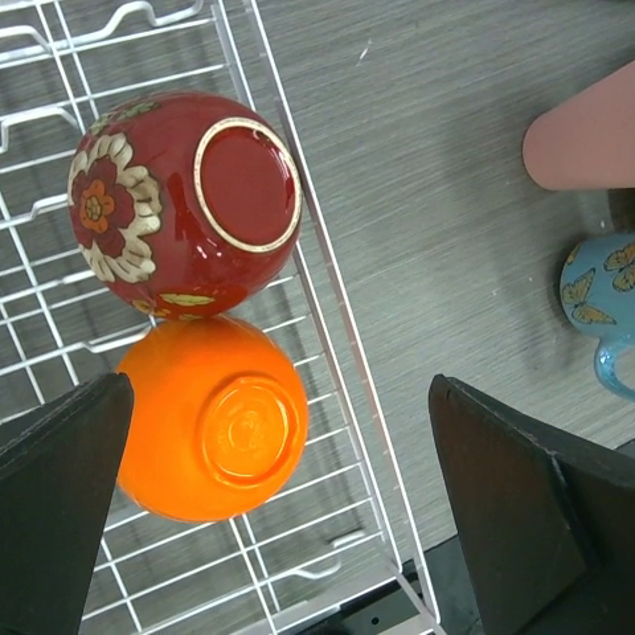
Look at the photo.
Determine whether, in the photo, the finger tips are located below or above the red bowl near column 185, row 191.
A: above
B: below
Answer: B
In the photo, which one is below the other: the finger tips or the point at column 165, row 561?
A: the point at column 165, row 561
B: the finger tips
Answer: A
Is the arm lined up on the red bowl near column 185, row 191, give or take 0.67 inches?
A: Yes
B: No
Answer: B
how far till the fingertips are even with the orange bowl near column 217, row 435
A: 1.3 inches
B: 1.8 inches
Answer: A
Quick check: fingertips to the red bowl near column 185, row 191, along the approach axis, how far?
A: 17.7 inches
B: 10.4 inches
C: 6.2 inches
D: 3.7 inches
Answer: D
